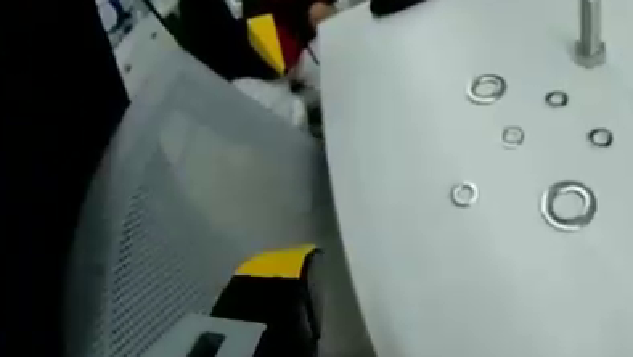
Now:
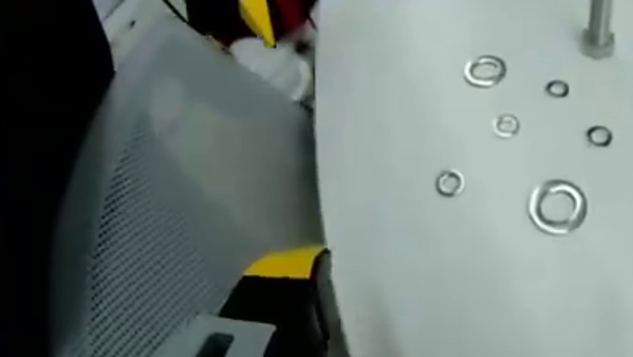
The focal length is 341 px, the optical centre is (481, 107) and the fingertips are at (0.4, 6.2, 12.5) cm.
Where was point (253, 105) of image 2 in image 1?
[260, 133]
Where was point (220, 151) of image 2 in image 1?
[235, 177]
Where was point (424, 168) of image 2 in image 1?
[438, 183]
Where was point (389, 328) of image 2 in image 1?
[414, 337]
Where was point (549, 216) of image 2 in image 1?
[561, 215]
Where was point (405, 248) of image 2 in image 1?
[425, 258]
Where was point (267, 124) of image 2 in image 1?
[278, 151]
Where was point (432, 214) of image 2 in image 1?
[450, 224]
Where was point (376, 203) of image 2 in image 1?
[394, 219]
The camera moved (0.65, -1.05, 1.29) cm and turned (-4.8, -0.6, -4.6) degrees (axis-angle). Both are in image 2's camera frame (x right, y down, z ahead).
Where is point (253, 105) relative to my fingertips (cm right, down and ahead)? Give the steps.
Match in image 1: (260, 133)
Lens distortion: too large to triangulate
Depth ≈ 23.4 cm
Right of the camera ≈ -18.6 cm
Down from the camera ≈ -0.2 cm
Offset = (right, down, depth) − fingertips = (-18.6, -0.2, 23.4) − (0.4, 6.2, 12.5) = (-19.0, -6.4, 10.9) cm
If I closed now, would that point be between the fingertips? no
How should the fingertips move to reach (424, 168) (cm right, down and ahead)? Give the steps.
Match in image 1: (438, 183)
Lens distortion: small
Corrected for the turn = (438, 183) rotated by (4.8, 0.6, 4.6) degrees = (437, 150)
Parallax in y = 150 − 168 = -18 px
Pixels from centre = 150 − 107 = 43 px
Depth = (focal length × move down − pixels from centre × move ahead) ÷ parallax = (341 × (-1.05) − 43 × 1.29) ÷ (-18) = (-358.05 − 55.47) ÷ (-18) = -413.52 ÷ (-18) = 23.0 cm
Right of the camera = (x − centre x) × depth ÷ focal length = (424 − 481) × 23.0 ÷ 341 = -3.8 cm
Down from the camera = (y − centre y) × depth ÷ focal length = (168 − 107) × 23.0 ÷ 341 = 4.1 cm
Offset = (right, down, depth) − fingertips = (-3.8, 4.1, 23.0) − (0.4, 6.2, 12.5) = (-4.2, -2.1, 10.5) cm
If I closed now, would that point be between the fingertips? no
